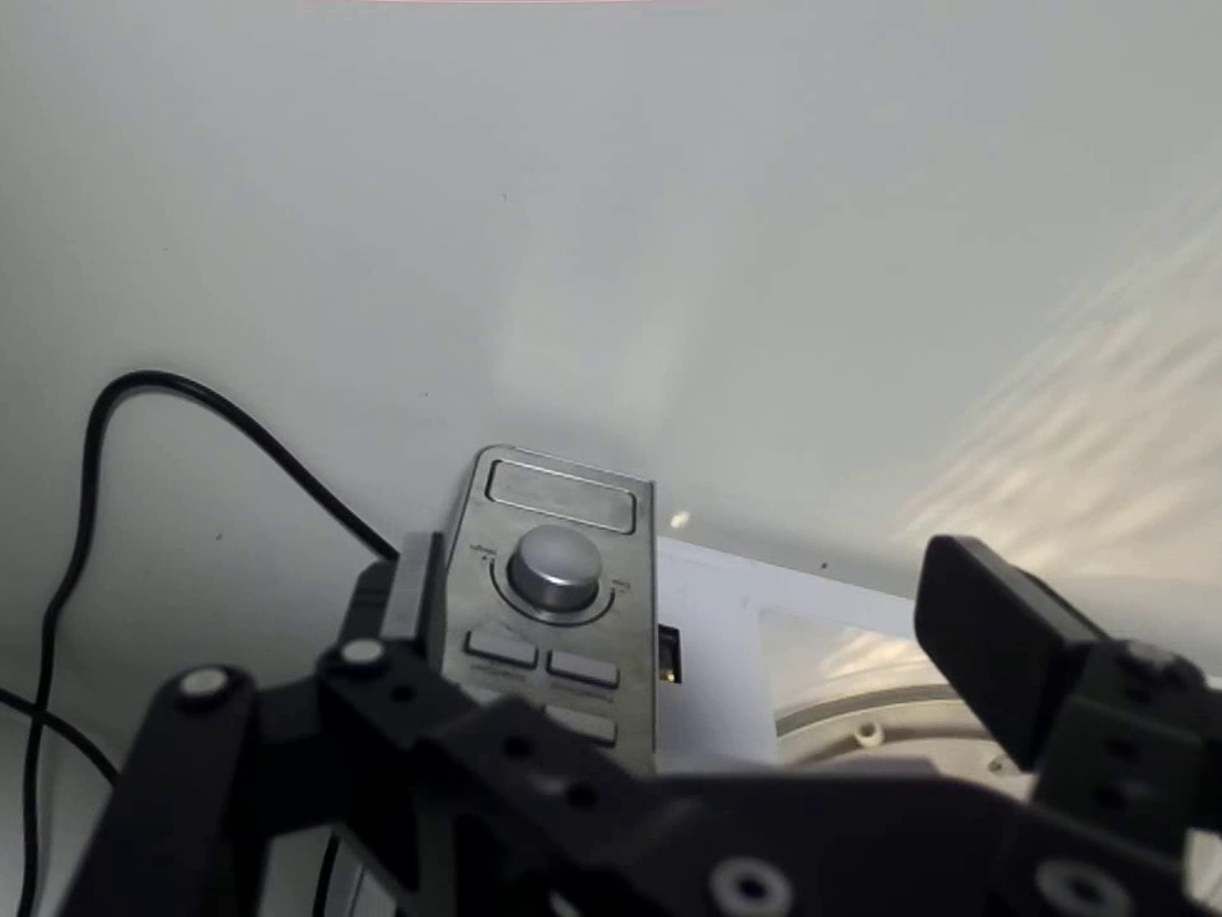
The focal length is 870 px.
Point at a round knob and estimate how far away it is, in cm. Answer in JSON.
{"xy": [555, 568], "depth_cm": 30.1}
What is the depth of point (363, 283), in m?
0.35
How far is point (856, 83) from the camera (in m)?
0.29
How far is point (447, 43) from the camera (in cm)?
29.5
